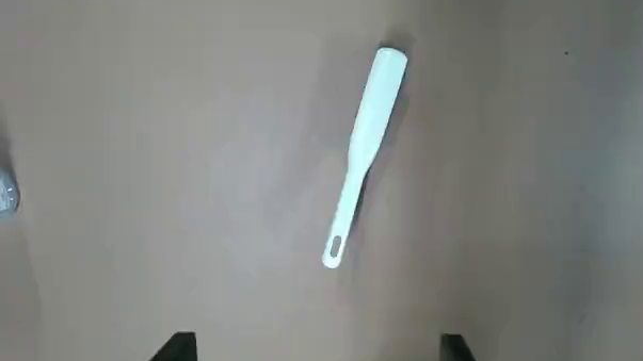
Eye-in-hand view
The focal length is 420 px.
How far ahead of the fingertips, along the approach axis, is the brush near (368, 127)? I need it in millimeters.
367 mm

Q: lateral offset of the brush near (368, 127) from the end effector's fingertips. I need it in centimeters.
3.3 cm right

